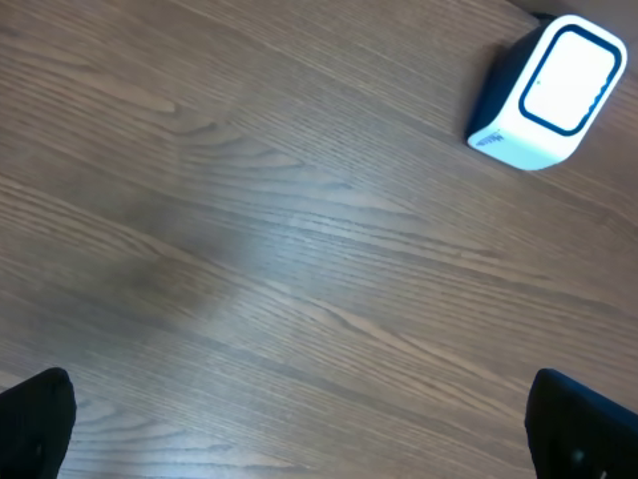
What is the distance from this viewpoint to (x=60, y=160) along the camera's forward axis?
37.3 centimetres

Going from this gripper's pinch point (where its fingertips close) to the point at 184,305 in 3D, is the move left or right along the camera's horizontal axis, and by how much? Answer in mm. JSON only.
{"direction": "left", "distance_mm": 122}

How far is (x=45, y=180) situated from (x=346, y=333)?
317 mm

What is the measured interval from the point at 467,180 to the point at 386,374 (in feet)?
0.73

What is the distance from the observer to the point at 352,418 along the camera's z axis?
44.6cm

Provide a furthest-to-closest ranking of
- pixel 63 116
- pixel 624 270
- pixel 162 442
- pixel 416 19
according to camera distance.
1. pixel 624 270
2. pixel 416 19
3. pixel 162 442
4. pixel 63 116

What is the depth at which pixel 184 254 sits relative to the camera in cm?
40.1

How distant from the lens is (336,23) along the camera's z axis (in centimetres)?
43.1

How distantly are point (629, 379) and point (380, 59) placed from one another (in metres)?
0.47

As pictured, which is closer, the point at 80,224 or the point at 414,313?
the point at 80,224

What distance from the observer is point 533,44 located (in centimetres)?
40.3

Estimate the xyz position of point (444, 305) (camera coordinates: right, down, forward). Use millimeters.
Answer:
(133, 70, 468)

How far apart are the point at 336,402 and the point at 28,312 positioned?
0.30 metres

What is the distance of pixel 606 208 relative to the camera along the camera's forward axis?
0.52 meters

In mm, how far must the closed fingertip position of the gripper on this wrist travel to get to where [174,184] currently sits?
340

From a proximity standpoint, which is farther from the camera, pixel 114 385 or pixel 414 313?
pixel 414 313

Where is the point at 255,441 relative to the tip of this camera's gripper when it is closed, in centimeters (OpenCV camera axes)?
(-5.6, 16.5, 32.8)

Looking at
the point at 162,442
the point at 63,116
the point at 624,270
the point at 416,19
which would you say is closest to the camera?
the point at 63,116

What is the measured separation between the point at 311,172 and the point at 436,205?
0.455 feet

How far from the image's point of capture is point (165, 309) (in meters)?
0.40

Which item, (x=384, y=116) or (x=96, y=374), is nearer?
(x=96, y=374)

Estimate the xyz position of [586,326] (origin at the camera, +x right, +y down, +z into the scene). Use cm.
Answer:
(30.9, 10.1, 51.3)

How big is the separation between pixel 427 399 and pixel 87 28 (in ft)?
1.62

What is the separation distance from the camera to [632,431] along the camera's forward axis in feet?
0.22

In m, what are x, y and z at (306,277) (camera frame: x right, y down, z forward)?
(-0.013, 0.038, 0.430)

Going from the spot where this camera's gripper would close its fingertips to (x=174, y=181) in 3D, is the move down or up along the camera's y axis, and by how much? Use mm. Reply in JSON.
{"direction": "up", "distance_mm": 88}

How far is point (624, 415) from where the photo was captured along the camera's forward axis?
0.07 meters
